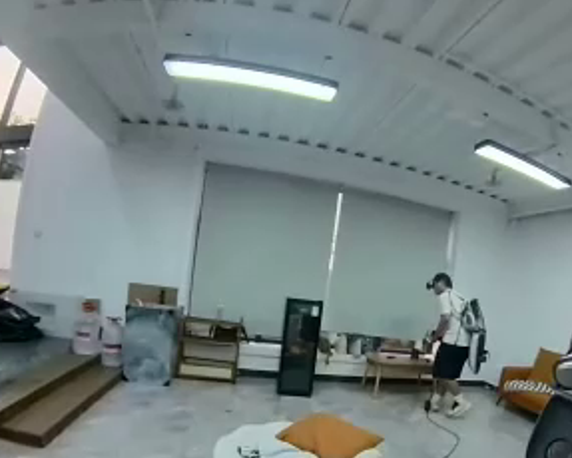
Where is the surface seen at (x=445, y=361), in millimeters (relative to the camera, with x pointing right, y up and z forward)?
(1690, -1327, 2677)

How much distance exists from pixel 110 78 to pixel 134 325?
7.877 feet

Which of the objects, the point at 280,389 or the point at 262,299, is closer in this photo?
the point at 280,389

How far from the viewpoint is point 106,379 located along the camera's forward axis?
2.415 metres

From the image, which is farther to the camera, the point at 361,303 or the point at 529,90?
the point at 361,303

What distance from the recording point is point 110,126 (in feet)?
11.139

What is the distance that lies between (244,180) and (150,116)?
4.413 ft

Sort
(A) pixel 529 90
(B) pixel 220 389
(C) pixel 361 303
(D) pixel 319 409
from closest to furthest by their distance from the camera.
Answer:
1. (A) pixel 529 90
2. (D) pixel 319 409
3. (B) pixel 220 389
4. (C) pixel 361 303

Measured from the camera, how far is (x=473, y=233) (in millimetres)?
4064

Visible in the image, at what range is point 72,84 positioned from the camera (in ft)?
8.322

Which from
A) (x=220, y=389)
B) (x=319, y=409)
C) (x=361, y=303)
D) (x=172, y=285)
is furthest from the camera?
(x=361, y=303)

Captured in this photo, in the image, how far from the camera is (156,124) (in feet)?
12.004

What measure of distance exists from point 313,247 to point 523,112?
8.811ft

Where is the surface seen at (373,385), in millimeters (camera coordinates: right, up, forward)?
(1128, -1976, 3383)

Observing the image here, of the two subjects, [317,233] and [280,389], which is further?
[317,233]

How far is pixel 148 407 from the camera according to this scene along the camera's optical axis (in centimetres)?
215.0

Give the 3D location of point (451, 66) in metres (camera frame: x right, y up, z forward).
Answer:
(1.145, 1.250, 2.016)

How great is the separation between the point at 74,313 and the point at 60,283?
1.598 ft

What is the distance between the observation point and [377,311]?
3.833 m

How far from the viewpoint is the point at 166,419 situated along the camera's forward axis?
199.4cm

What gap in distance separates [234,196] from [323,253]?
1349 mm

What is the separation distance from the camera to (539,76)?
5.770ft

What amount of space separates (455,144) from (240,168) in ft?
8.339
